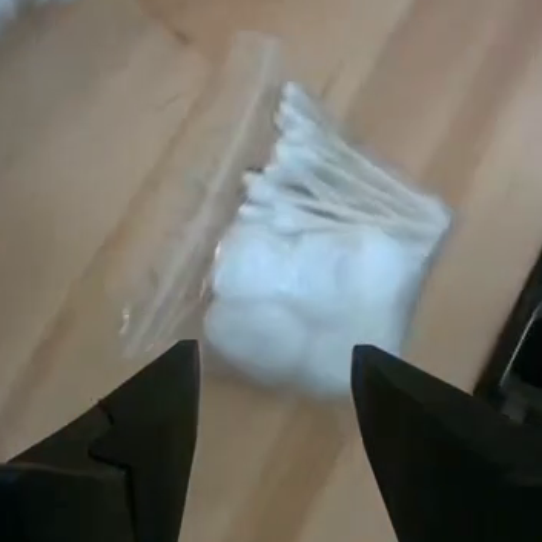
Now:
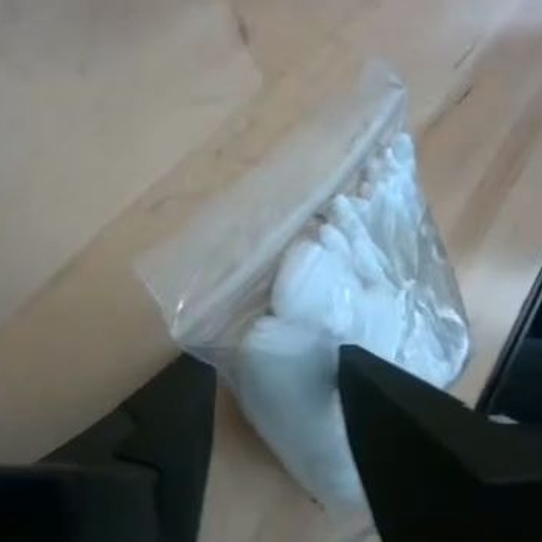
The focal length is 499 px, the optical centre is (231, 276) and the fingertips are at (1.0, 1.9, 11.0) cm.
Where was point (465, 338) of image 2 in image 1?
[441, 211]
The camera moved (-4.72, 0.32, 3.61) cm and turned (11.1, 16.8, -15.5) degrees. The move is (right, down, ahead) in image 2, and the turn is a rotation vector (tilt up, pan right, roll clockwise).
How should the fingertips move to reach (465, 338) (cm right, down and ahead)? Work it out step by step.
Match in image 1: (441, 211)
Lens distortion: small
Without the rotation = (441, 211) rotated by (-11.1, -16.8, 15.5) degrees = (281, 344)
Shift in x = 281 − 465 = -184 px
Pixels from centre = 281 − 231 = 50 px
Depth = (focal length × move right − pixels from centre × move ahead) ÷ shift = (499 × (-4.72) − 50 × 3.61) ÷ (-184) = (-2355.28 − 180.5) ÷ (-184) = -2535.78 ÷ (-184) = 13.8 cm
Right of the camera = (x − centre x) × depth ÷ focal length = (465 − 231) × 13.8 ÷ 499 = 6.5 cm
Down from the camera = (y − centre y) × depth ÷ focal length = (338 − 276) × 13.8 ÷ 499 = 1.7 cm
From the fingertips = (right, down, depth) − fingertips = (6.5, 1.7, 13.8) − (1.0, 1.9, 11.0) = (5.5, -0.2, 2.8) cm
Between the fingers? no
